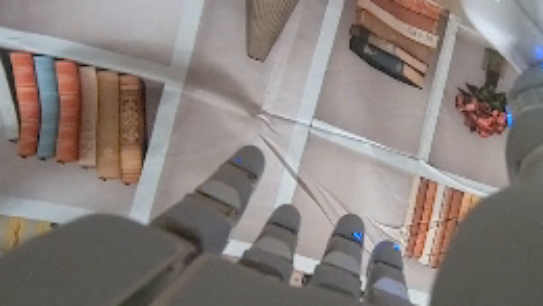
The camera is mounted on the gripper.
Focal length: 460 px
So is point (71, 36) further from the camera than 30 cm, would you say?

Yep.

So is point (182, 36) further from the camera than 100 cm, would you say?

Nope.

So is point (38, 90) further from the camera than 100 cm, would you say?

Nope.

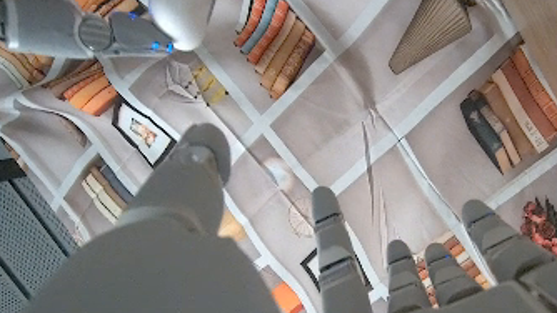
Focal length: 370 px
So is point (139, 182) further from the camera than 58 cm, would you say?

Yep.

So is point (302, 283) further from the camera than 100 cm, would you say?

Nope.

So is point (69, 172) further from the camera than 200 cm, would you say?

Nope.

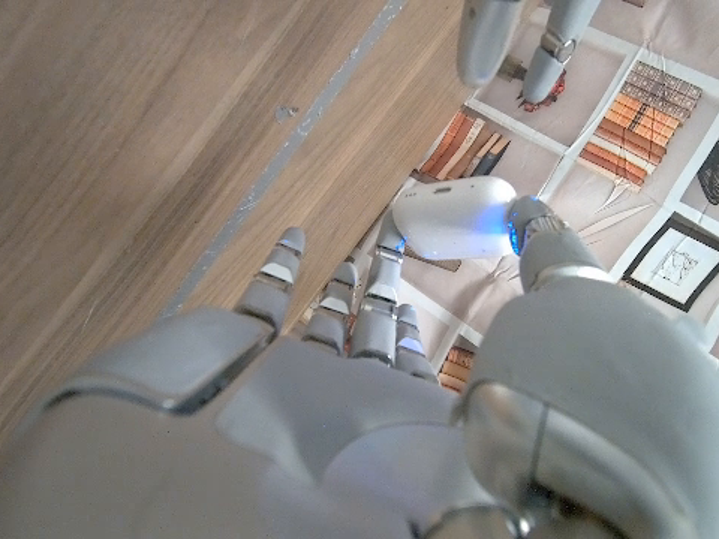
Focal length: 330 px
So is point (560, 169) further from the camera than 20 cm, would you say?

Yep.

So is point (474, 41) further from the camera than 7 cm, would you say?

Yep.

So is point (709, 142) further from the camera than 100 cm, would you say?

Nope.

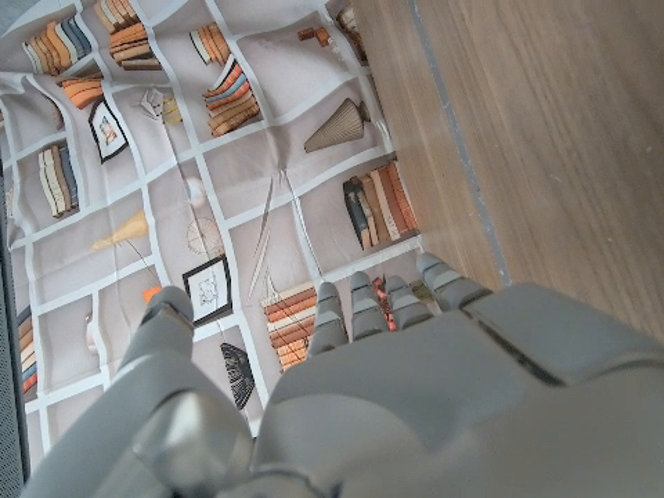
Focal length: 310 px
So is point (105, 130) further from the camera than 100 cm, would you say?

Nope.

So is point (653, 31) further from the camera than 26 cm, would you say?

Nope.

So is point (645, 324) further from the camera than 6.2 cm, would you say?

Yep.

